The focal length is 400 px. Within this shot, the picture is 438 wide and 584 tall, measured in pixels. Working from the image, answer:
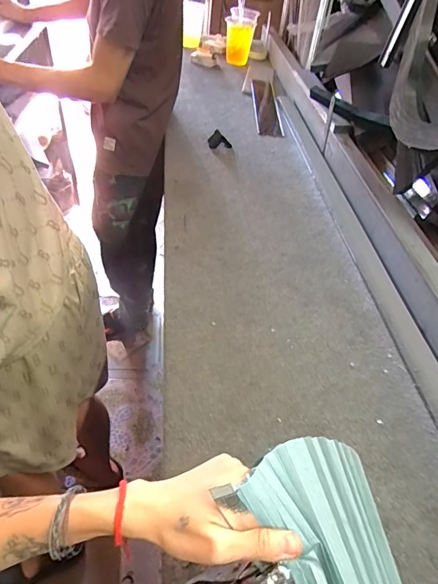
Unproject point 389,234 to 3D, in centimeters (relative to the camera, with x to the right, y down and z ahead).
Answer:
(30.5, -10.2, 72.3)

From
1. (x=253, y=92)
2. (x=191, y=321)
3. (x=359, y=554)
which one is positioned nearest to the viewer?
(x=359, y=554)

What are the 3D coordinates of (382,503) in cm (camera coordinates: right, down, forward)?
(18.6, 24.1, 46.1)

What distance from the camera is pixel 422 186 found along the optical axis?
80.8cm

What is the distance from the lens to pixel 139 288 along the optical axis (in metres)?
1.462

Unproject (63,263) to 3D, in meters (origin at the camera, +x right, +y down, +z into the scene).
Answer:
(-0.265, -0.048, 0.692)

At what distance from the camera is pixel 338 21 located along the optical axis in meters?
1.003

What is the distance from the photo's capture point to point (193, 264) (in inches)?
28.13

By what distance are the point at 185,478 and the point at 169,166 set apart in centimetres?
78.6

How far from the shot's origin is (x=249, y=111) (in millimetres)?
1177

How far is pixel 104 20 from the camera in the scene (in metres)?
0.809

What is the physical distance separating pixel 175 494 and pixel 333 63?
1.027 meters

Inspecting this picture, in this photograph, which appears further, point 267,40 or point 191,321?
point 267,40

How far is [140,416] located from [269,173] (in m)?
0.941

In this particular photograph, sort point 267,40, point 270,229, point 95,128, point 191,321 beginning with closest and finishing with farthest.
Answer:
point 191,321, point 270,229, point 95,128, point 267,40

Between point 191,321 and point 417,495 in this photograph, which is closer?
point 417,495

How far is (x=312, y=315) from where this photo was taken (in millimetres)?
655

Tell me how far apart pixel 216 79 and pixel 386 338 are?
3.670ft

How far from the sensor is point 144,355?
1653 millimetres

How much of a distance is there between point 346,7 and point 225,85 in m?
0.451

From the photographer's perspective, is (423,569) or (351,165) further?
(351,165)

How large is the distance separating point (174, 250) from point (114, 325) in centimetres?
105.0

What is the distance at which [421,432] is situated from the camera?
20.75 inches
